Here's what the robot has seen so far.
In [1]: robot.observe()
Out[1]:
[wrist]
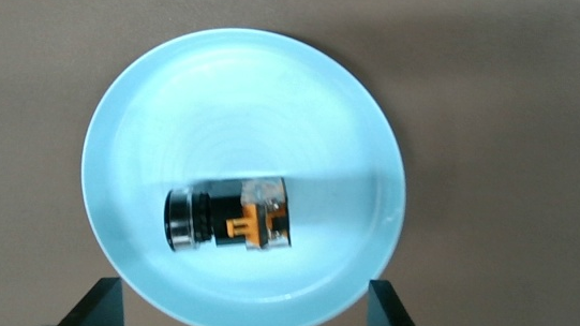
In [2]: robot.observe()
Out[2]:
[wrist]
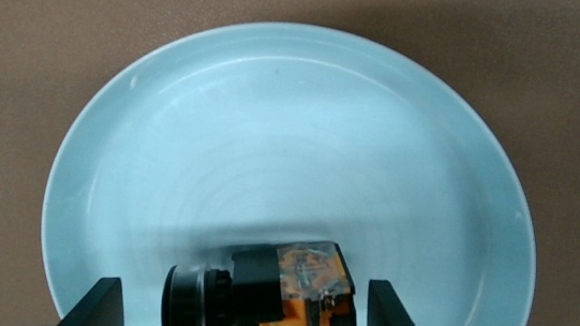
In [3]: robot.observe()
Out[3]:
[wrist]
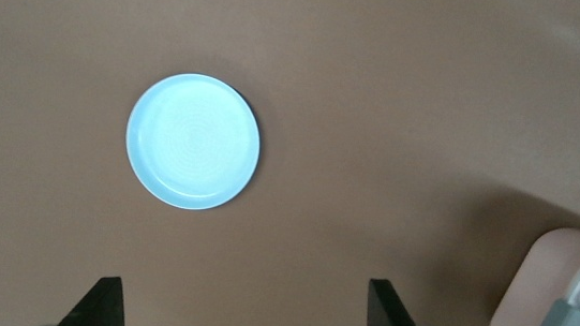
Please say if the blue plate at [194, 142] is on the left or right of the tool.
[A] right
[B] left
[B]

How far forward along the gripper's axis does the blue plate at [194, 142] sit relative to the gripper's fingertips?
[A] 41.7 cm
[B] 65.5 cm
[A]

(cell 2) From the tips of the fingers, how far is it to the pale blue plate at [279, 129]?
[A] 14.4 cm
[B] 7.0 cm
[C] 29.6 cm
[B]

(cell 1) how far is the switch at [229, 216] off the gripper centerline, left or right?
1.1 cm left

